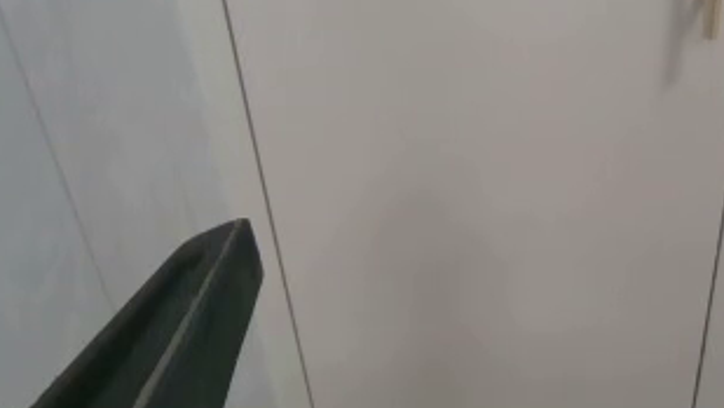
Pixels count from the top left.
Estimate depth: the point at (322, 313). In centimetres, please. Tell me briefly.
About 77.6 cm.
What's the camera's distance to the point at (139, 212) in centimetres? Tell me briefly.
The point at (139, 212) sits about 58.3 cm away.
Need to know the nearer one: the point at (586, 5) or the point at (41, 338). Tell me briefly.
Pretty sure it's the point at (41, 338).
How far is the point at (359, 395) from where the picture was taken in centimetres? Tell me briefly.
I'd say 82.4 cm.
